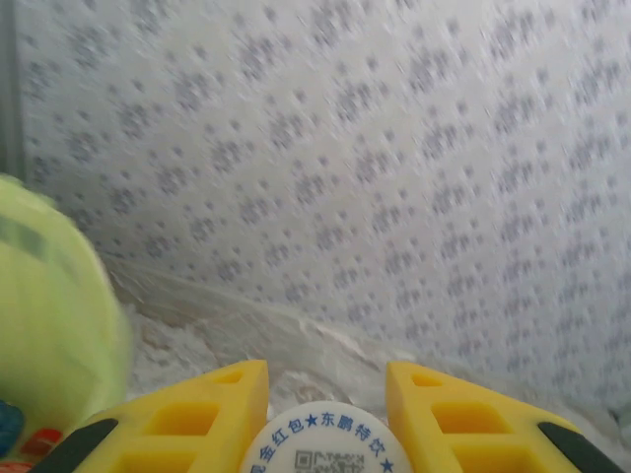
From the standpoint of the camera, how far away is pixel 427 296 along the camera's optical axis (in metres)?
0.640

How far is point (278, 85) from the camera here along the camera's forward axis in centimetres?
43.4

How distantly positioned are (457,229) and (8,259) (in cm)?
50.3

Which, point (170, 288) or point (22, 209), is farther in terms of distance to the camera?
point (170, 288)

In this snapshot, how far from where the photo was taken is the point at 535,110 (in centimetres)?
43.9

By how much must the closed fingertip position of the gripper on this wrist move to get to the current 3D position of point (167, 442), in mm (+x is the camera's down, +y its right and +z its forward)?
(-4, -24, -35)

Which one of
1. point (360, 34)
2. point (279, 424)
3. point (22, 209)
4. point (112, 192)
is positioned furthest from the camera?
point (112, 192)

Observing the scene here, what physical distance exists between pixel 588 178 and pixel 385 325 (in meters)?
0.381

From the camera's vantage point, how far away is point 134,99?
45.0cm

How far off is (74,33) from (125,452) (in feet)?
1.609

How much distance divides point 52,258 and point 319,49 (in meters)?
0.318

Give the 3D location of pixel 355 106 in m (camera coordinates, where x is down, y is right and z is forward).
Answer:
(-0.150, 0.040, 0.446)

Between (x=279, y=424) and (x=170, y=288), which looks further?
(x=170, y=288)

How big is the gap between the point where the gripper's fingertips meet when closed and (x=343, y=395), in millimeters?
530

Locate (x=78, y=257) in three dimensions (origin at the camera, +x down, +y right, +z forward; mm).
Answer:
(12, -143, 226)

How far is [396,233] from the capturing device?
0.559 metres

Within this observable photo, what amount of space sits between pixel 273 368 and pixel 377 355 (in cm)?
19.3

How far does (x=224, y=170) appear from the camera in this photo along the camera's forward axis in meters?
0.506

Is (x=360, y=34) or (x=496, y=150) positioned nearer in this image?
(x=360, y=34)

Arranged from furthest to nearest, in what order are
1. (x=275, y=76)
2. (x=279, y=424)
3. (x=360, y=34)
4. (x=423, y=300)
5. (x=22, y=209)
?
(x=423, y=300)
(x=275, y=76)
(x=360, y=34)
(x=22, y=209)
(x=279, y=424)

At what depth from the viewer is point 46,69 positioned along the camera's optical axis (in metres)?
0.433

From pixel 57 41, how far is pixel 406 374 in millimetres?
511

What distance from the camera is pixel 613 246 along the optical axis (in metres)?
0.559

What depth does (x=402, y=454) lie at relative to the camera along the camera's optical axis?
6.8cm

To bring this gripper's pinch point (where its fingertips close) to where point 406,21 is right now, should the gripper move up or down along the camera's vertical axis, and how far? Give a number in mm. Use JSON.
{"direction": "up", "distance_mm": 254}

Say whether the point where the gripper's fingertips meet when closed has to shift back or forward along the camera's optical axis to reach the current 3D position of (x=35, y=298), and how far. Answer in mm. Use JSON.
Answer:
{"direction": "forward", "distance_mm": 184}

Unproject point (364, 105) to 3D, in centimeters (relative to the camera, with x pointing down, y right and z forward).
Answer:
(-15.1, 5.1, 44.5)
